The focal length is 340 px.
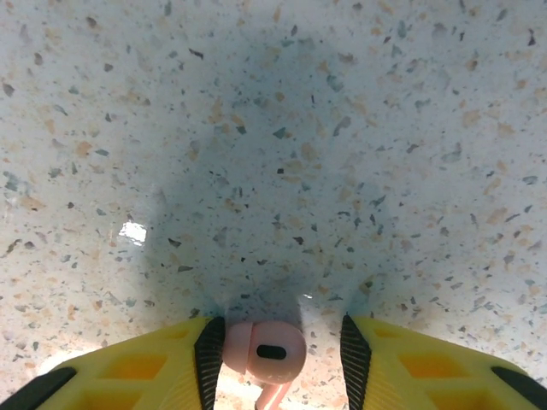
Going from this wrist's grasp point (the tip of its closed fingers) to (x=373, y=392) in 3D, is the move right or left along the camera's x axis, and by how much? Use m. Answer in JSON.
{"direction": "right", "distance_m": 0.018}

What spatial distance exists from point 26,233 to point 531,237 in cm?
12.7

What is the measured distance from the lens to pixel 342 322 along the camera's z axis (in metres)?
0.092

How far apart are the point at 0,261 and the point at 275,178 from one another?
7.2 centimetres

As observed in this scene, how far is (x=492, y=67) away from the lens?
7.1 centimetres

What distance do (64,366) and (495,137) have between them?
104mm

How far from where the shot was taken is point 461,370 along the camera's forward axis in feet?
0.202

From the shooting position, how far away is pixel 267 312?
9.1cm

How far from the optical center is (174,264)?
0.279ft

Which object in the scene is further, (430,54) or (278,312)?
(278,312)

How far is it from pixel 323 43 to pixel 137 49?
3.8 centimetres

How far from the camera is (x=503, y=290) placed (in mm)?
91

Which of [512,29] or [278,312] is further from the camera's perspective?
[278,312]

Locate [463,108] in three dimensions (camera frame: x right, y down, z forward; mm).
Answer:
(42, -22, 74)

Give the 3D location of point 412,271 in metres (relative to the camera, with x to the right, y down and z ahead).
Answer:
(0.036, 0.017, 0.088)

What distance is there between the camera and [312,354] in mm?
96

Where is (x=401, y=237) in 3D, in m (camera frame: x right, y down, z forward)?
(0.032, 0.007, 0.085)

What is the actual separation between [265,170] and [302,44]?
28mm

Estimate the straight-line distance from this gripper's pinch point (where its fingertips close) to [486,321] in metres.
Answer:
0.059

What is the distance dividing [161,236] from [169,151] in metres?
0.021

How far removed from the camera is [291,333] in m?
0.086

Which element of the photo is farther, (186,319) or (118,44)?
(186,319)

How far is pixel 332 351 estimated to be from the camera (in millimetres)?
96

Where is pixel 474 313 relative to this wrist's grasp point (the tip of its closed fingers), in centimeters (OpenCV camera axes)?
(5.5, -0.5, 0.0)
